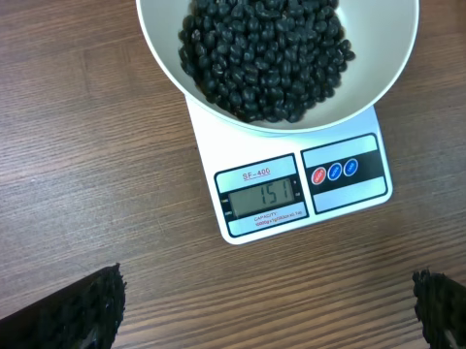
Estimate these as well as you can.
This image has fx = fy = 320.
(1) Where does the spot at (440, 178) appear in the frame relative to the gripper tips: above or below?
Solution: above
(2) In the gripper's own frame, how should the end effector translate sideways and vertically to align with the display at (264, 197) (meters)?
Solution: 0.011 meters to the left, then 0.059 meters down
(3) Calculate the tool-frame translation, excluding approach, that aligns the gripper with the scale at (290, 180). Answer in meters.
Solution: 0.011 meters to the right, then 0.047 meters down
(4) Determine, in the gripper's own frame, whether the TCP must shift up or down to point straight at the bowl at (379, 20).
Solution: up
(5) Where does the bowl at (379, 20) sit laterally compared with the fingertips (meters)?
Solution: 0.073 meters to the right
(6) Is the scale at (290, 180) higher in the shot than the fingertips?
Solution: yes
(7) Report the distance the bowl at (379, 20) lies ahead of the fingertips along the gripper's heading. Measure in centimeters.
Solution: 18.0 centimeters
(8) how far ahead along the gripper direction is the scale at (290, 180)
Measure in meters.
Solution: 0.162 meters
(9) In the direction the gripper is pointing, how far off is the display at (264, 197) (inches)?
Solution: 6.1 inches
